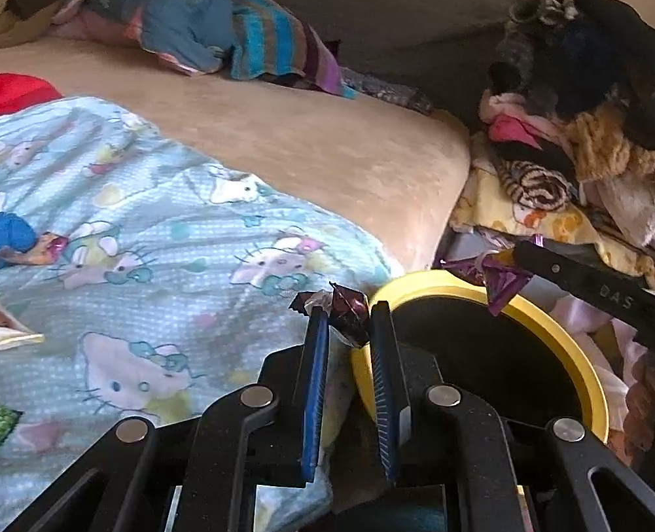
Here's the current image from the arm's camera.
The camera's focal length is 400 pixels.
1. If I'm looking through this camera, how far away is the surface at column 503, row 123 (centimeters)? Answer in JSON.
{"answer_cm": 103.3}
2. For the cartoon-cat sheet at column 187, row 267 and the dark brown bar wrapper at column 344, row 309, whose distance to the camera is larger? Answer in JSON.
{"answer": "cartoon-cat sheet"}
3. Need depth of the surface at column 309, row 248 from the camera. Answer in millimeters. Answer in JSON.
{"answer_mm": 440}
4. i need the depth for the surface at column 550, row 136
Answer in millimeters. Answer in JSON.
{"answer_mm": 952}
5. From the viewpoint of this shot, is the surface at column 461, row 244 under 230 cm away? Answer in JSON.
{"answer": true}
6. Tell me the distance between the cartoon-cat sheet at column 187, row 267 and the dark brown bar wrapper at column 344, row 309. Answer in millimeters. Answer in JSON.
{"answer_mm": 287}
